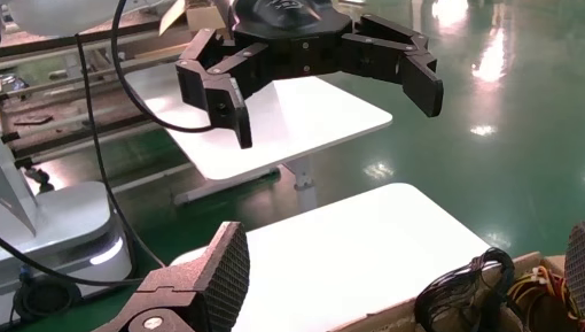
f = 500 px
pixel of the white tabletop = (342, 262)
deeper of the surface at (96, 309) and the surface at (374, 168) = The surface at (374, 168)
